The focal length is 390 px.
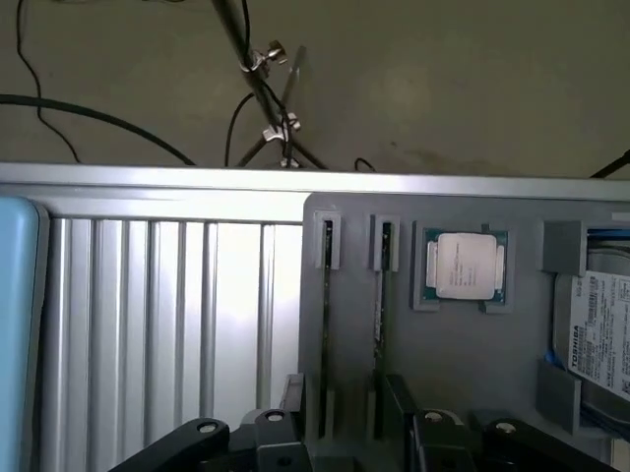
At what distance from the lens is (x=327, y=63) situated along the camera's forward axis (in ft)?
3.686

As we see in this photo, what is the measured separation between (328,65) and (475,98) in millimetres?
441

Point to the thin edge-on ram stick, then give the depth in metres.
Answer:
(326, 315), 0.258 metres

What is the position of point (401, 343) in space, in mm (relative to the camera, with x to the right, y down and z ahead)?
(58, 69, 259)

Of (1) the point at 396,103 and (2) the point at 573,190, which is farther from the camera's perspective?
(1) the point at 396,103

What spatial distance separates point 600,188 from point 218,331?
11.14 inches

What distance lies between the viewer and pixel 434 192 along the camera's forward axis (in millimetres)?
263

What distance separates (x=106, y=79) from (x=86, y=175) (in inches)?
41.79

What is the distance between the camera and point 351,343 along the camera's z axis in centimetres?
25.9

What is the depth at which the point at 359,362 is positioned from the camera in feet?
0.851

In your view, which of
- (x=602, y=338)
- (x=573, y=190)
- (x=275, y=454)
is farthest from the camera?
(x=573, y=190)

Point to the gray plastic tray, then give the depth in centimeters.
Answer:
(463, 374), 25.9 centimeters

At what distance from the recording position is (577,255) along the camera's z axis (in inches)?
8.77

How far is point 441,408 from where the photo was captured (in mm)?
259

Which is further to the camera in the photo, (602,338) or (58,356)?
(58,356)

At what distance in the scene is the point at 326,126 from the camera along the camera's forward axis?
3.674 feet

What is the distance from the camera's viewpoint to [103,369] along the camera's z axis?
10.65 inches

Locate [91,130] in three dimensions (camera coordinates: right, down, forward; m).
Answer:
(-0.655, -0.324, 1.127)

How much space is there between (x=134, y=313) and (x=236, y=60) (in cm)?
103.7
